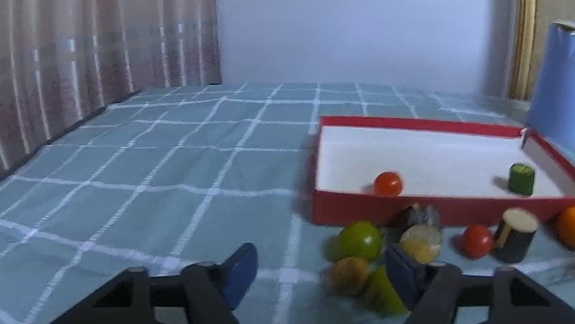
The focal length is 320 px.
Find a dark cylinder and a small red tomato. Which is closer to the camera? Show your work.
Dark cylinder: at (515, 241), depth ≈ 21.0 cm
Small red tomato: at (388, 183), depth ≈ 28.5 cm
Compare the depths: 21.0 < 28.5
Closer to the camera: dark cylinder
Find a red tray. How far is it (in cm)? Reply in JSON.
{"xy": [352, 207], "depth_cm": 25.0}
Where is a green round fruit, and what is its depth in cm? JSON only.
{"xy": [361, 241], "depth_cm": 20.9}
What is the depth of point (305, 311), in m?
0.183
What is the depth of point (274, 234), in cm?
25.2
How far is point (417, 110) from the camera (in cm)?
56.9
